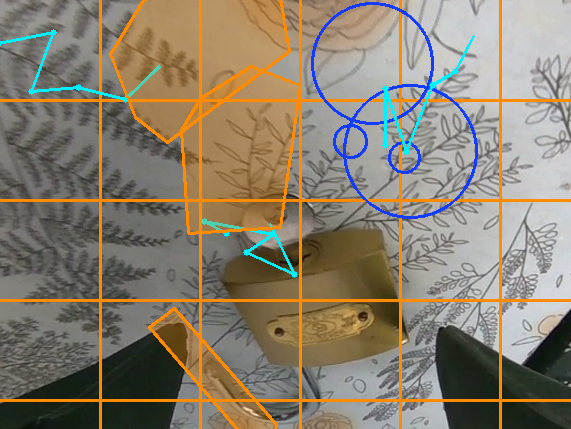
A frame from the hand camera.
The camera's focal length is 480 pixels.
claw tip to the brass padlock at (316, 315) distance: 1.4 centimetres.
